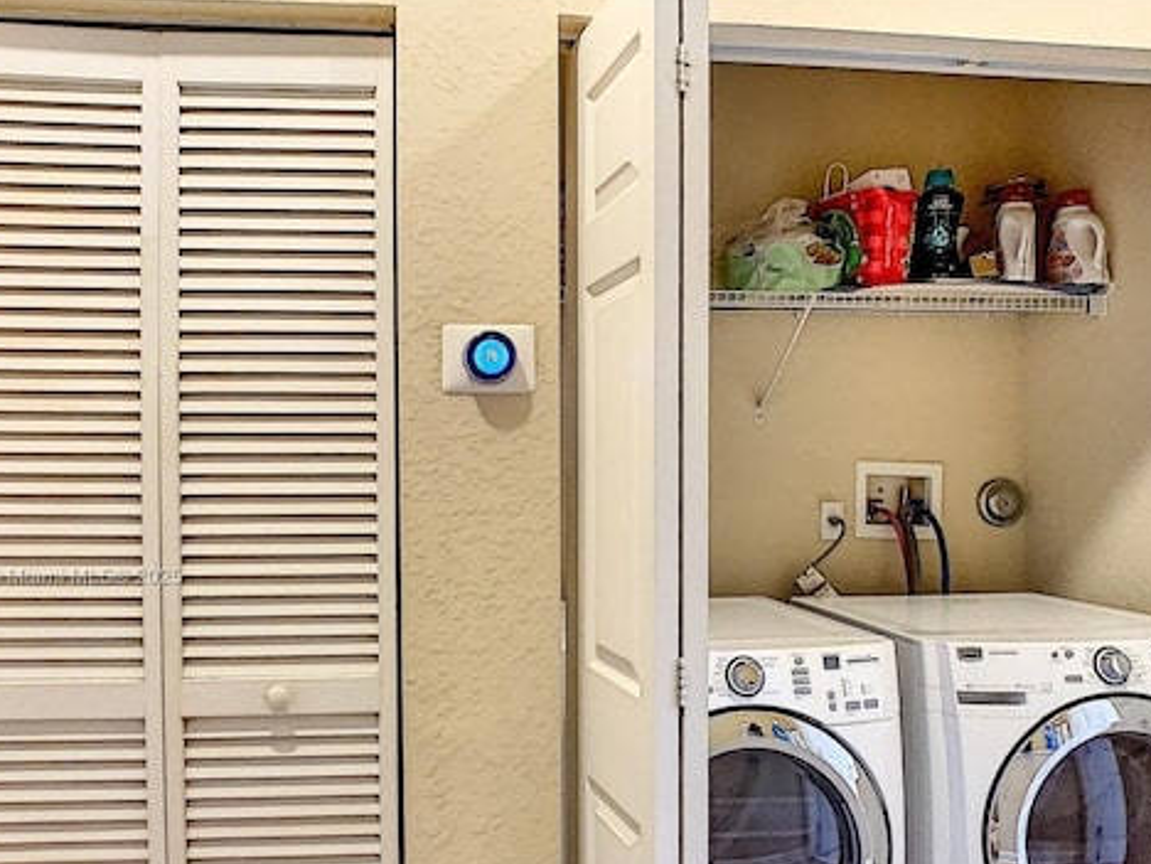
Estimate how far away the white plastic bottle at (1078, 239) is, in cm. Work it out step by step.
Edge pixels: (1072, 188), (1081, 288)
Actual size ≈ 21.2 cm
Size in pixels = √((1081 − 1072)² + (288 − 188)²) = 100 px
Focal length ≈ 1400 px
Distance from the camera = focal length × actual size / size in pixels = 1400 × 21.2 / 100 = 296.8 cm
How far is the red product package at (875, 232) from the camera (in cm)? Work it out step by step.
Edge pixels: (860, 180), (860, 286)
Actual size ≈ 21.6 cm
Size in pixels = 286 − 180 = 106 px
Distance from the camera = focal length × actual size / size in pixels = 1400 × 21.6 / 106 = 285.3 cm
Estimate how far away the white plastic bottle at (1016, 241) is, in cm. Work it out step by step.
Edge pixels: (1016, 200), (1016, 283)
Actual size ≈ 17.6 cm
Size in pixels = 283 − 200 = 83 px
Distance from the camera = focal length × actual size / size in pixels = 1400 × 17.6 / 83 = 296.9 cm
